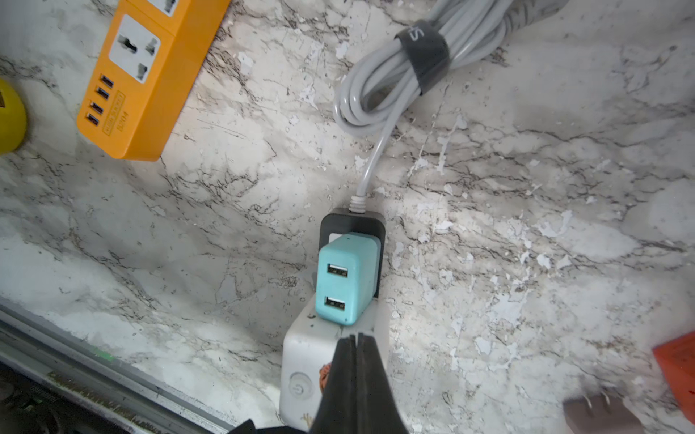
* **estimated 3D distance, the surface at (621, 292) to the surface at (296, 146):** 28 centimetres.
* **the surface at (621, 292) distance from lens:** 19 centimetres.
* **the surface at (583, 24) distance from viewpoint:** 17 centimetres.
* **viewer distance to the surface at (528, 90):** 18 centimetres.
* **depth to the surface at (296, 146):** 21 centimetres.
* **range to the surface at (437, 241):** 20 centimetres.
